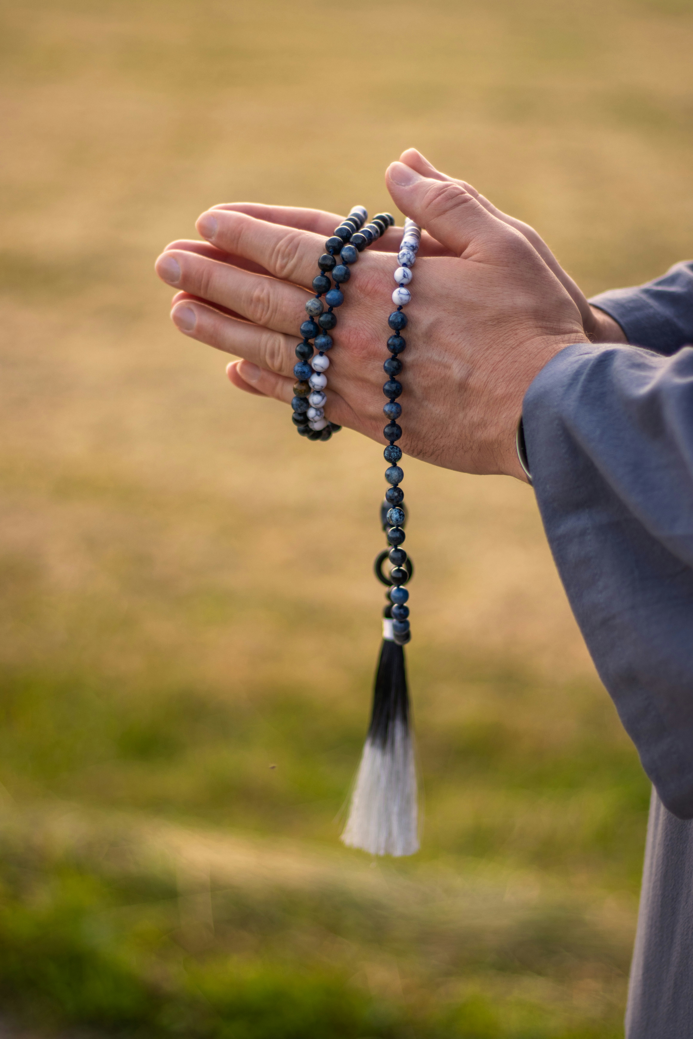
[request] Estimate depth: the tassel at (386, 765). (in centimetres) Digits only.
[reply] 54.8
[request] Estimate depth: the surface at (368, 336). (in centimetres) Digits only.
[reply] 51.2
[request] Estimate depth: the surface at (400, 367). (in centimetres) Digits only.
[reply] 50.1
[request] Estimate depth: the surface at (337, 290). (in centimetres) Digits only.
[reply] 51.2
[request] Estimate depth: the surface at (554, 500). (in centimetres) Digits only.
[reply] 43.8
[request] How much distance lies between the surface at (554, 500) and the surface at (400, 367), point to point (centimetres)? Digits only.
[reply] 9.8
